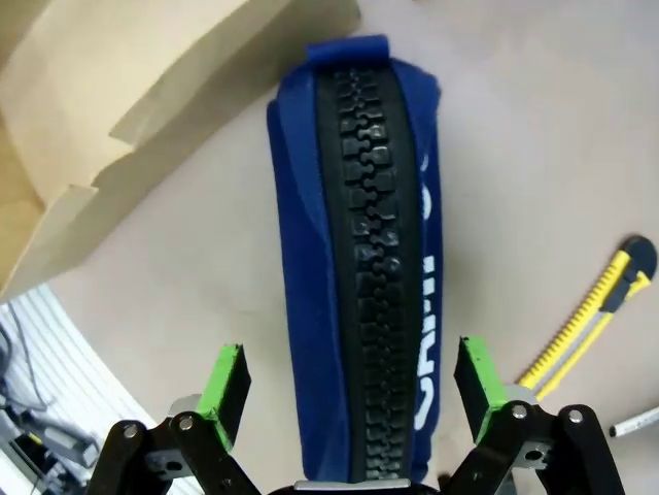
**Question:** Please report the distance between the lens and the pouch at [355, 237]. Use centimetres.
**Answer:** Estimated at 11.4 centimetres.

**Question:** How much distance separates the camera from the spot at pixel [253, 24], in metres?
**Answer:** Maybe 0.112 metres.

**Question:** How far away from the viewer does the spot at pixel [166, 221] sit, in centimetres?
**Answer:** Approximately 21.1 centimetres.

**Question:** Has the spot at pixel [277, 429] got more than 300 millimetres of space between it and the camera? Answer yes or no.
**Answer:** No.

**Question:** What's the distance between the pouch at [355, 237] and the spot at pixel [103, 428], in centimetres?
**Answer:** It's about 55.9 centimetres.

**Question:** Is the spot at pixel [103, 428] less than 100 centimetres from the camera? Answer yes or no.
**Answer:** Yes.

